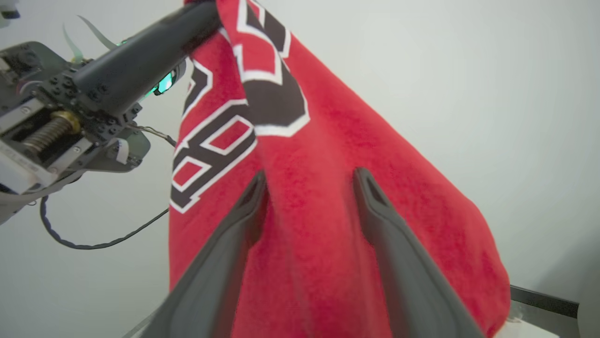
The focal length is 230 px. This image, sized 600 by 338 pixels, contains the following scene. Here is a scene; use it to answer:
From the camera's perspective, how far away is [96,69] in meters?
0.099

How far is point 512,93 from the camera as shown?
37.3 centimetres

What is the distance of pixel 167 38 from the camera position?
104 mm

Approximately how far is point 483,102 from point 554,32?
129mm

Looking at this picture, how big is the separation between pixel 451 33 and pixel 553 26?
135mm

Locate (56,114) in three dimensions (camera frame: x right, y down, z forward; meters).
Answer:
(-0.127, -0.028, 0.116)

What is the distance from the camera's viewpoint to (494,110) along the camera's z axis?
0.397m

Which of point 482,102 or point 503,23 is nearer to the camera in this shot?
point 503,23

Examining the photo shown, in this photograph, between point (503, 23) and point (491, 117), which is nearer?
point (503, 23)

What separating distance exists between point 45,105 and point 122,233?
0.642 metres

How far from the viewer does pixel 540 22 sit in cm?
31.9

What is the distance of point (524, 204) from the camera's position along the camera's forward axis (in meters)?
0.423

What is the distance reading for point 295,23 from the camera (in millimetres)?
568

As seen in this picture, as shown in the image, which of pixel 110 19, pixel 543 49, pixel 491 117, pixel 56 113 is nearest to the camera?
pixel 56 113

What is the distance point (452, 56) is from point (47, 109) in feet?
1.717

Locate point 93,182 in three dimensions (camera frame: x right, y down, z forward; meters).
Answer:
(-0.535, 0.038, 0.586)

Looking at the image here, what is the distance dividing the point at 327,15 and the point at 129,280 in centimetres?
84.5

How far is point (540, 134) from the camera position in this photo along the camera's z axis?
1.213ft

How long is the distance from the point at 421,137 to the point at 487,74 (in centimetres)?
15.5

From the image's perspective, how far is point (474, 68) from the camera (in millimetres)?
392

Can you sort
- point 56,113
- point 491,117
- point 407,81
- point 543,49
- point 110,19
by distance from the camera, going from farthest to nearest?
point 110,19 > point 407,81 > point 491,117 > point 543,49 > point 56,113

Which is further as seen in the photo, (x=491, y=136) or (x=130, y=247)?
(x=130, y=247)

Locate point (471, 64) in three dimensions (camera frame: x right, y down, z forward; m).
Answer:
(0.296, -0.179, 0.392)
